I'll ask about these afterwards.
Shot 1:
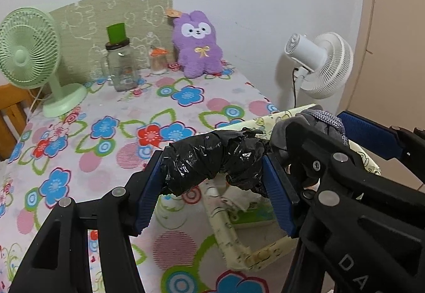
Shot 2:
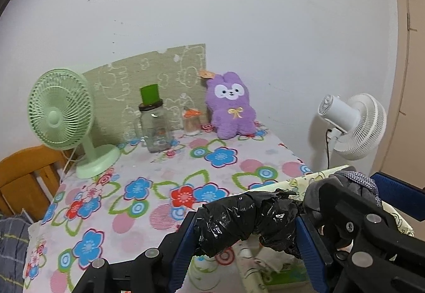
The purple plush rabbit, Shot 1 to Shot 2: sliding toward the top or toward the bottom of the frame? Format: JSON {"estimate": "toward the bottom"}
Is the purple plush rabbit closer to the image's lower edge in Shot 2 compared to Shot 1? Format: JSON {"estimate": "yes"}
